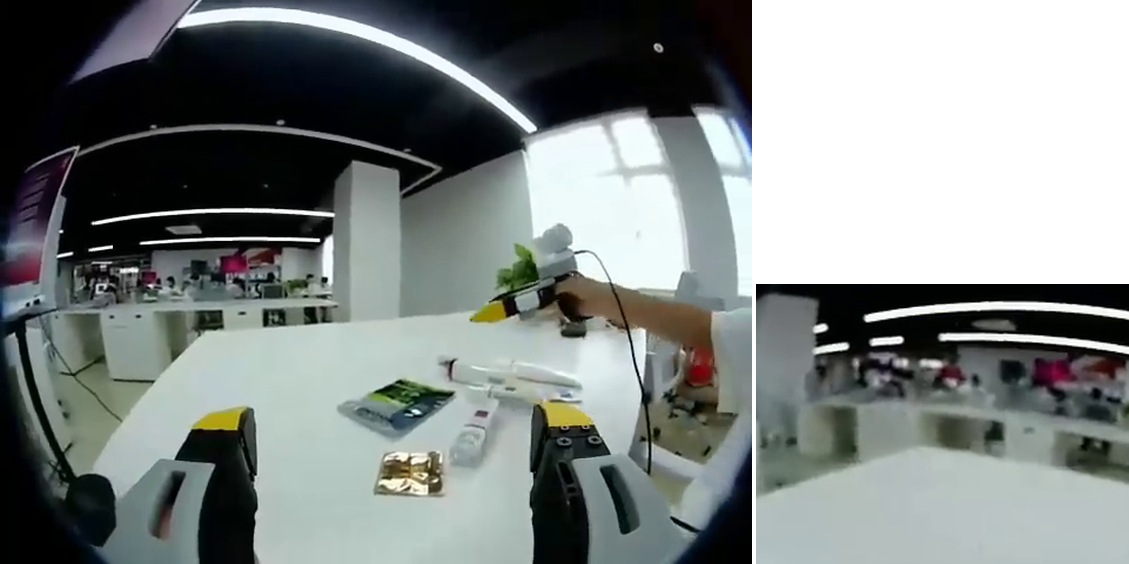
How far is it from the point at (876, 561) over to the point at (902, 342)? I need it in m. Round it.
Answer: 4.9 m.
Give the range difference of the point at (932, 346) relative to the point at (1069, 530). I need it in m. Round it.
Answer: 4.5 m.
Tell me by how much the point at (793, 362) is farther from the camera than the point at (1038, 423). I need it in m. Round it.
Answer: 2.1 m.
What distance separates the point at (876, 561) from the camera? I need it in m. Round it.
Answer: 0.4 m.
Of the two, the point at (902, 342) and the point at (975, 520), which is closest to the camera?
Answer: The point at (975, 520).
